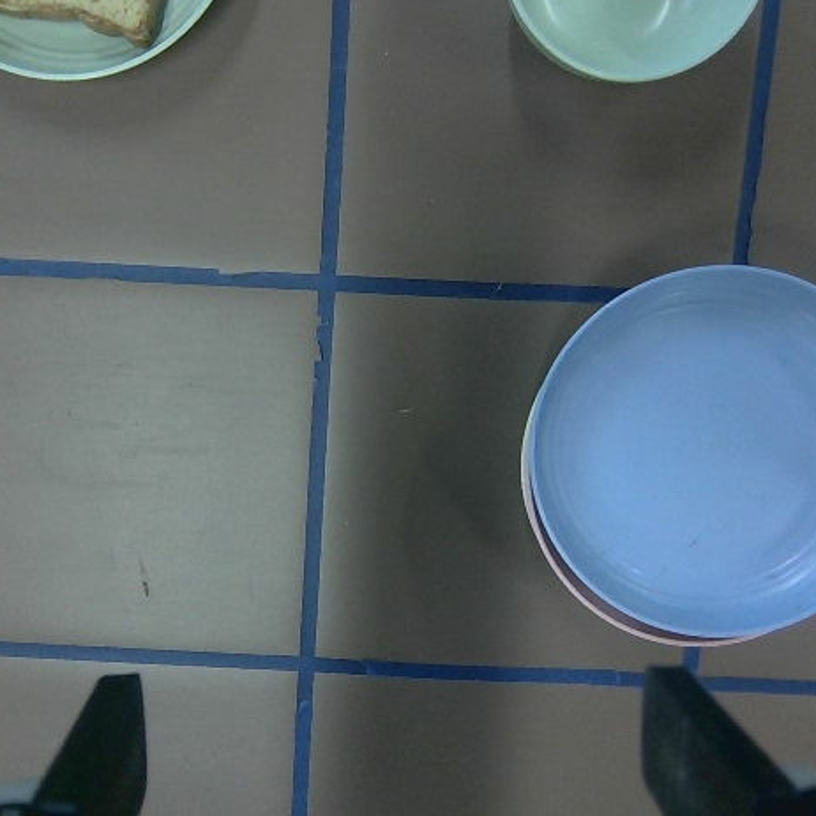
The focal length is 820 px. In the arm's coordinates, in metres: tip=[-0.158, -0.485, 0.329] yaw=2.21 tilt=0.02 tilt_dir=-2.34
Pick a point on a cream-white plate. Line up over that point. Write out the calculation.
Cream-white plate: pixel (39, 48)
Going straight down, the gripper lands at: (351, 437)
Offset right in the image ≈ -0.172 m
Offset up in the image ≈ 0.228 m
Image right, in the arm's axes = (cos(yaw), sin(yaw)) = (cos(2.21), sin(2.21)) = (-0.597, 0.803)
Image up, in the arm's axes = (-sin(yaw), cos(yaw)) = (-0.803, -0.597)
Move = offset right × image right + offset up × image up = -0.172 × (-0.597, 0.803) + 0.228 × (-0.803, -0.597) = (-0.080, -0.274) m
Goal = tip + move = (-0.158, -0.485) + (-0.080, -0.274) = (-0.238, -0.759) m
Distance to move = √((-0.080)² + (-0.274)²) = 0.285 m
Lined up already (within 0.02 m)? 0.285 ≥ 0.02, so no
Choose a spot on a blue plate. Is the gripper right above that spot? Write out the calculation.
Blue plate: pixel (705, 449)
Going straight down, the gripper lands at: (351, 437)
Offset right in the image ≈ 0.212 m
Offset up in the image ≈ -0.010 m
Image right, in the arm's axes = (cos(yaw), sin(yaw)) = (cos(2.21), sin(2.21)) = (-0.597, 0.803)
Image up, in the arm's axes = (-sin(yaw), cos(yaw)) = (-0.803, -0.597)
Move = offset right × image right + offset up × image up = 0.212 × (-0.597, 0.803) + (-0.010) × (-0.803, -0.597) = (-0.119, 0.176) m
Goal = tip + move = (-0.158, -0.485) + (-0.119, 0.176) = (-0.277, -0.309) m
Distance to move = √((-0.119)² + 0.176²) = 0.212 m
Lined up (within 0.02 m)? 0.212 ≥ 0.02, so no
